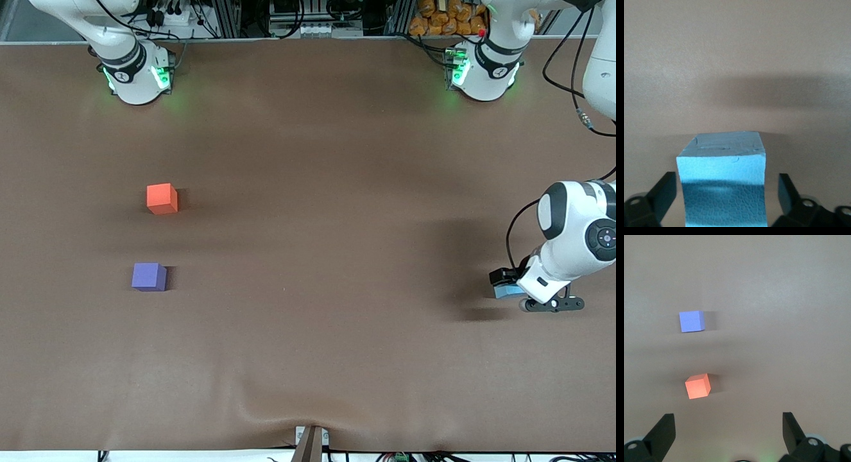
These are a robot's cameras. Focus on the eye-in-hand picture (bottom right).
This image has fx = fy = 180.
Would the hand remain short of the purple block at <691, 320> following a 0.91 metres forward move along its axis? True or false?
false
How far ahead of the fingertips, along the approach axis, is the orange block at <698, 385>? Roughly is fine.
Along the tool axis, the orange block at <698, 385> sits beyond the tool tip by 41 centimetres.
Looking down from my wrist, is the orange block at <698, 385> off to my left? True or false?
true
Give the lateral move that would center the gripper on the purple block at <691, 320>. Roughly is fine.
The lateral move that lines the hand up with the purple block at <691, 320> is 13 centimetres left.
